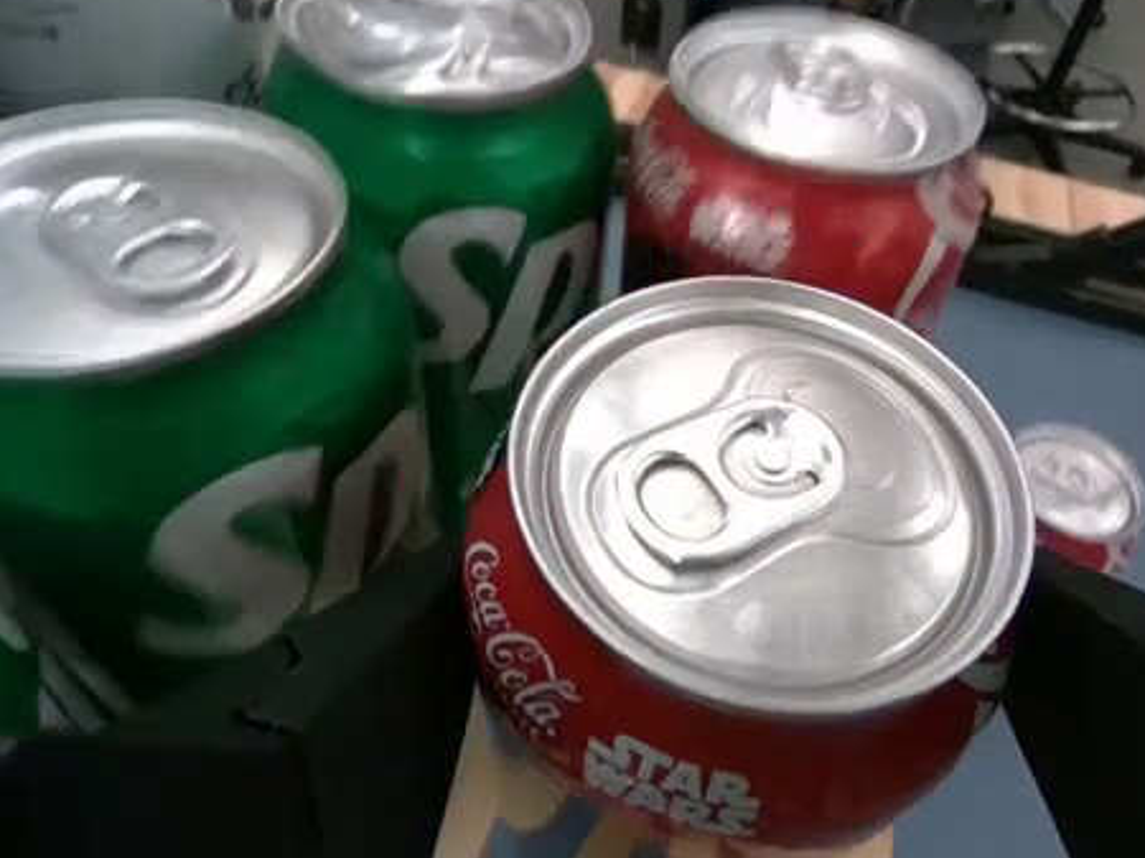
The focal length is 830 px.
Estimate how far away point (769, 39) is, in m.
0.15
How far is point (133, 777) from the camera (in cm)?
4.4
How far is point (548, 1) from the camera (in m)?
0.15
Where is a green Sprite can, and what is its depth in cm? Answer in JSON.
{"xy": [131, 329], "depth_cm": 9.3}
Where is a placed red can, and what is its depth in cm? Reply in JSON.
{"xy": [746, 561], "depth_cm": 8.2}
